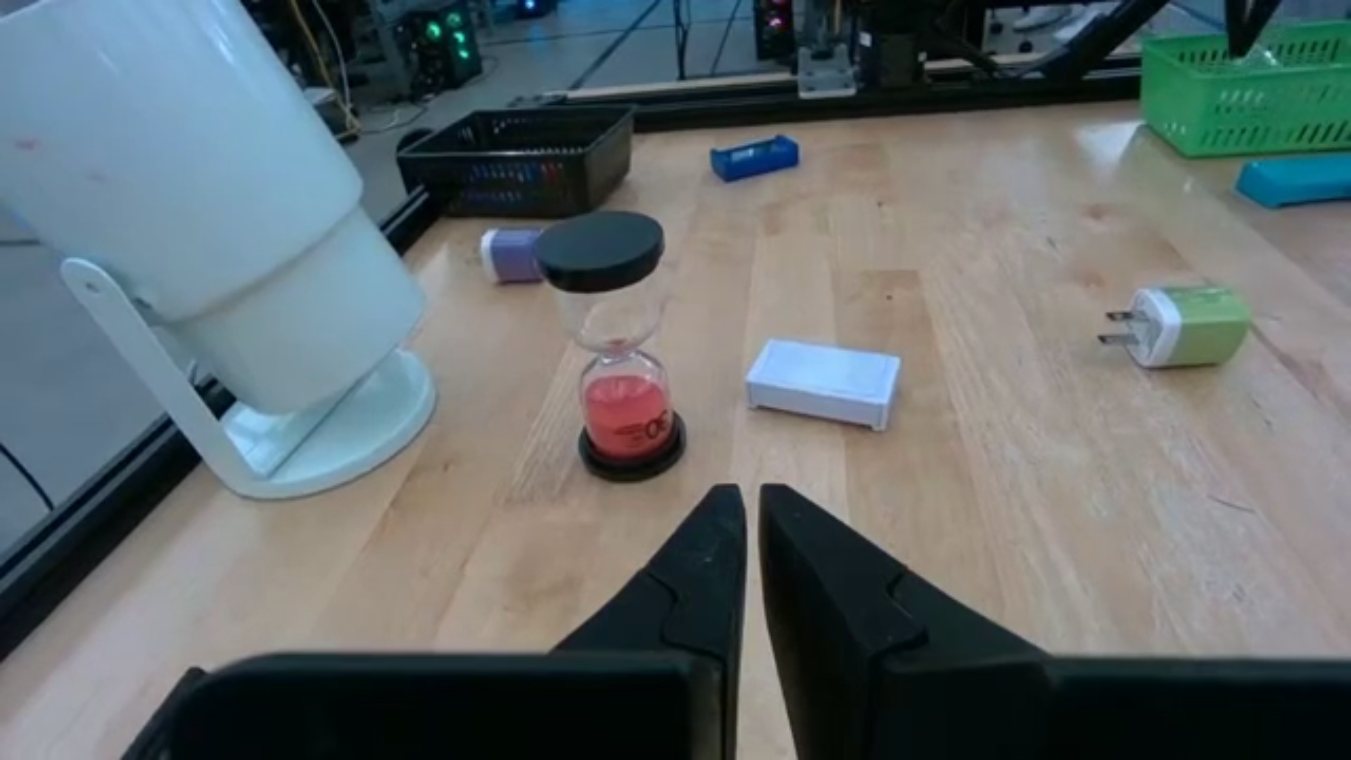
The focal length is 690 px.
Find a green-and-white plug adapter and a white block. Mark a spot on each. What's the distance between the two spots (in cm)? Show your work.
Green-and-white plug adapter: pixel (1189, 324), depth ≈ 27.6 cm
White block: pixel (817, 381), depth ≈ 29.1 cm
Offset across the image ≈ 15.1 cm
Depth offset = 29.1 - 27.6 = 1.5 cm
Total distance = √(offset across the image² + depth offset²) = √(15.1² + 1.5²) = 15.2 cm
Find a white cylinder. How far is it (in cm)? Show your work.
Location: (180, 178)
Edges: (93, 258), (311, 106)
Size in the image = √((311 - 93)² + (258 - 106)²) = 266 px
Physical size ≈ 9.0 cm
Depth = focal length × physical size / size in the image = 690 × 9.0 / 266 = 23.3 cm
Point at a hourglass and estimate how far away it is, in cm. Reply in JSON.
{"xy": [598, 252], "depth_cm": 22.8}
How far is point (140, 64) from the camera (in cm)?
20.3
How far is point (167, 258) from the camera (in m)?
0.23
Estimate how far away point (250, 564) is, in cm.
26.7
